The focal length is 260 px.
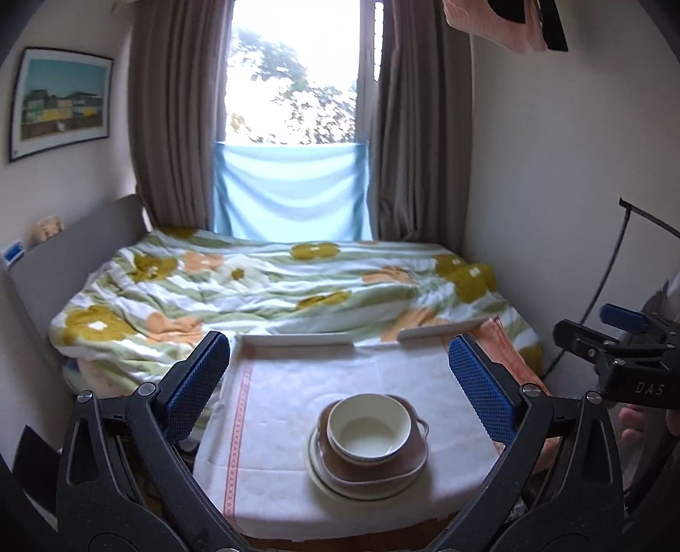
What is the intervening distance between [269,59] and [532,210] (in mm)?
1726

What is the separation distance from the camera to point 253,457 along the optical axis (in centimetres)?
32.3

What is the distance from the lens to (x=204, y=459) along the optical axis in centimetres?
28.8

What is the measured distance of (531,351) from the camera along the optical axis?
71.5 cm

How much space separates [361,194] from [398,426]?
5.014 ft

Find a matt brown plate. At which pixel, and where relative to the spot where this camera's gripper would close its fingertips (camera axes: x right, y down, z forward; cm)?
[372,468], offset (4.3, 23.7, 13.1)

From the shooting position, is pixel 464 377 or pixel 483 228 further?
pixel 483 228

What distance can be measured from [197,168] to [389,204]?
1203 mm

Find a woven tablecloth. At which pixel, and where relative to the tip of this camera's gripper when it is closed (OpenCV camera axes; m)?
(276,424), offset (-0.112, 0.254, 0.258)

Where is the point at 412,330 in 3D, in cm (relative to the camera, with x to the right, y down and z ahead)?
(17.3, 16.3, 58.8)

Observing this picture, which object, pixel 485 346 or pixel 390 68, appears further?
pixel 390 68

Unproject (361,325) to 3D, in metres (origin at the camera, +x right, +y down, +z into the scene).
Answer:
(0.077, 0.223, 0.902)

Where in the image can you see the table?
[276,488]

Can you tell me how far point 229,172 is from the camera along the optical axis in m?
1.499

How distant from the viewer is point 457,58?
3.711 feet

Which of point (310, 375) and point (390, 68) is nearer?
point (310, 375)

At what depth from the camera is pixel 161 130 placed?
1133 millimetres

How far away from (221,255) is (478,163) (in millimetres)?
1559

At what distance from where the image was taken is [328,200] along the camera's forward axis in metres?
1.671

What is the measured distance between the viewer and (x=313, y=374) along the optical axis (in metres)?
0.503
